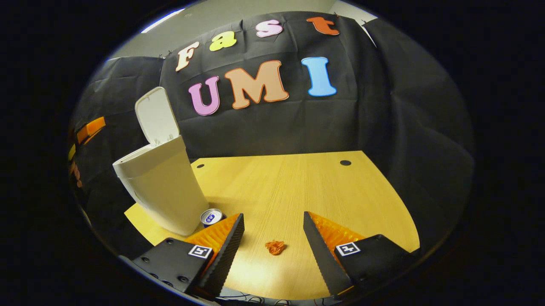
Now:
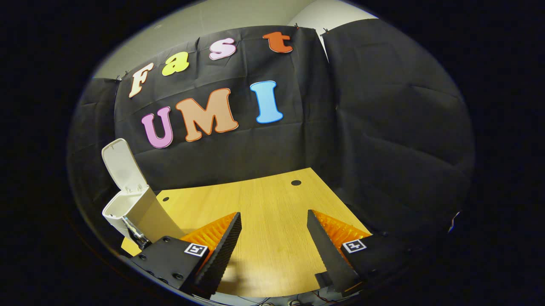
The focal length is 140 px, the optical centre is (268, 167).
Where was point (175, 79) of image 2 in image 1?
[223, 53]
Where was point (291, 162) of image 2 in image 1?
[342, 140]
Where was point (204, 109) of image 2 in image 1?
[254, 78]
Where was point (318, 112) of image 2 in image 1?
[372, 93]
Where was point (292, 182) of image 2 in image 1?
[341, 162]
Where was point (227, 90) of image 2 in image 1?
[278, 62]
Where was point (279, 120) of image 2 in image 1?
[332, 94]
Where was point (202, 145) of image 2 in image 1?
[249, 114]
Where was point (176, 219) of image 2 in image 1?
[203, 186]
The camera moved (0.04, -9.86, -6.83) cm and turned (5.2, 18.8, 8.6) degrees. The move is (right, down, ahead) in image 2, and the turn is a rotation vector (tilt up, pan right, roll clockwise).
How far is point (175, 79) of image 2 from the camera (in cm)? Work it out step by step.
Same point in image 1: (223, 53)
Lens distortion: too large to triangulate
Depth by eye: about 59.9 cm
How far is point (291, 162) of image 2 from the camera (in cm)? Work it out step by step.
Same point in image 1: (342, 140)
Lens distortion: too large to triangulate
Depth by eye: about 88.5 cm
